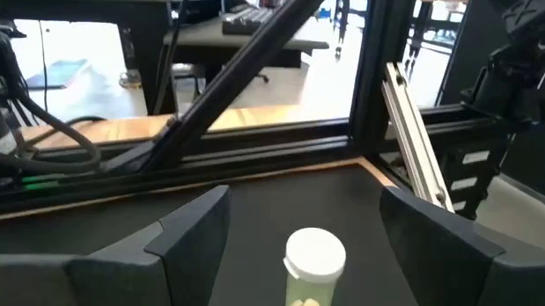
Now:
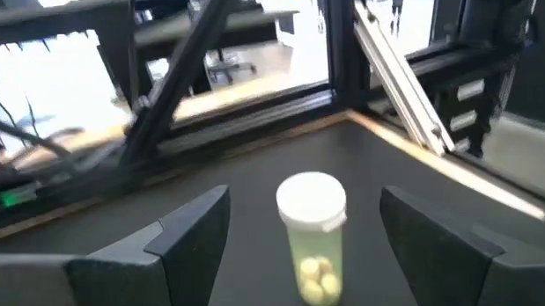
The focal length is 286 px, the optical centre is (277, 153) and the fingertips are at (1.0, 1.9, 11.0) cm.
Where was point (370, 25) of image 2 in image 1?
[397, 85]
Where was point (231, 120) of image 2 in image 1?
[250, 142]
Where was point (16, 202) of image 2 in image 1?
[37, 187]
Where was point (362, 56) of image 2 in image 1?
[383, 109]
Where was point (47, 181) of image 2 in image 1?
[71, 173]
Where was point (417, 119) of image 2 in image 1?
[424, 178]
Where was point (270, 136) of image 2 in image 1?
[284, 167]
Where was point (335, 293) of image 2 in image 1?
out of view
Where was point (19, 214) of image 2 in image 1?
[38, 198]
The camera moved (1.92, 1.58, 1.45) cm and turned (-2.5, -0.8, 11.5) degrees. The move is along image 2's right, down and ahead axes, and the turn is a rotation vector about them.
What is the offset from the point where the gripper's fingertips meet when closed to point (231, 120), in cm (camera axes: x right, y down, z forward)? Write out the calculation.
Match in image 1: (250, 142)
Lens distortion: small
Without the rotation = (250, 142) rotated by (2.5, 0.8, -11.5) degrees = (251, 135)
Shift in x = 251 - 231 = 20 px
Pixels from centre = 251 - 277 = -26 px
Depth = (focal length · move right - pixels from centre · move ahead) / shift = (286 · 1.92 - (-26) · 1.45) / 20 = (549.12 - (-37.7)) / 20 = 586.82 / 20 = 29.3 cm
Right of the camera = (x - centre x) · depth / focal length = (231 - 277) · 29.3 / 286 = -4.7 cm
Down from the camera = (y - centre y) · depth / focal length = (120 - 153) · 29.3 / 286 = -3.4 cm
Offset = (right, down, depth) - fingertips = (-4.7, -3.4, 29.3) - (1.0, 1.9, 11.0) = (-5.7, -5.3, 18.3) cm
If I closed now, would that point be between the fingertips? no
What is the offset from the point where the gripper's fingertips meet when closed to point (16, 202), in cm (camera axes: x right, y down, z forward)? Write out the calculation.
Match in image 1: (37, 187)
Lens distortion: small
Without the rotation = (37, 187) rotated by (2.5, 0.8, -11.5) degrees = (56, 220)
Shift in x = 56 - 16 = 40 px
Pixels from centre = 56 - 277 = -221 px
Depth = (focal length · move right - pixels from centre · move ahead) / shift = (286 · 1.92 - (-221) · 1.45) / 40 = (549.12 - (-320.45)) / 40 = 869.57 / 40 = 21.7 cm
Right of the camera ≈ -20.1 cm
Down from the camera ≈ 3.8 cm
Offset = (right, down, depth) - fingertips = (-20.1, 3.8, 21.7) - (1.0, 1.9, 11.0) = (-21.1, 1.9, 10.7) cm
If I closed now, would that point be between the fingertips? no
